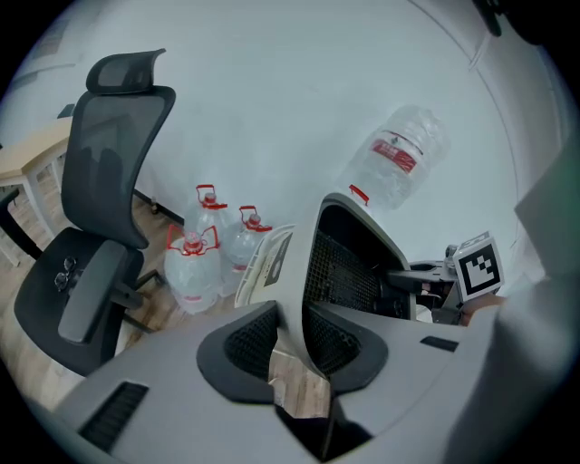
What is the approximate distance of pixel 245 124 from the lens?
568mm

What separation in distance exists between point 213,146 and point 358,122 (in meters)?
0.77

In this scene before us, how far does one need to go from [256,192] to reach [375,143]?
641mm

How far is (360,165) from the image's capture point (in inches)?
19.07

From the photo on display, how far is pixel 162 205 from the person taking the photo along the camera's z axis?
3.066 ft

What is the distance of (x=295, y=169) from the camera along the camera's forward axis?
26.57 inches

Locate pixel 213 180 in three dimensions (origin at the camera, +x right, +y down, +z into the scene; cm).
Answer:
(-47.2, -32.6, 76.5)

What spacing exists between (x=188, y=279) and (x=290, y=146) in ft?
2.53

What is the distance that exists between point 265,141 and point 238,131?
154 millimetres

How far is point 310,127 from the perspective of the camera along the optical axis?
549mm

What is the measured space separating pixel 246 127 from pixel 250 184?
31.0 cm

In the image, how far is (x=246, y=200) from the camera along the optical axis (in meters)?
0.81

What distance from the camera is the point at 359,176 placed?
19.34 inches

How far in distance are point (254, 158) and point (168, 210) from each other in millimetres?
936

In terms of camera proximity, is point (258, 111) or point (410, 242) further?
point (410, 242)

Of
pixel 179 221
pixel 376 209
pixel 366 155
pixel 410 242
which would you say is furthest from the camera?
pixel 179 221

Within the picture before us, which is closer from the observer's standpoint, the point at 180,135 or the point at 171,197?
the point at 180,135

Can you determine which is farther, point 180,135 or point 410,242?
point 410,242

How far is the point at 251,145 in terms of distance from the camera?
2.063 ft

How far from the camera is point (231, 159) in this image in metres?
0.68

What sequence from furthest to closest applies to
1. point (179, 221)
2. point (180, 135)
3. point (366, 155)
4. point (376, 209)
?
point (179, 221) → point (180, 135) → point (376, 209) → point (366, 155)

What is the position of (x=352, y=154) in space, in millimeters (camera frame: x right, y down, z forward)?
(318, -388, 587)

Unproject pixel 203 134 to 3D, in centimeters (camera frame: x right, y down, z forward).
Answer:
(-48.4, -55.8, 60.4)
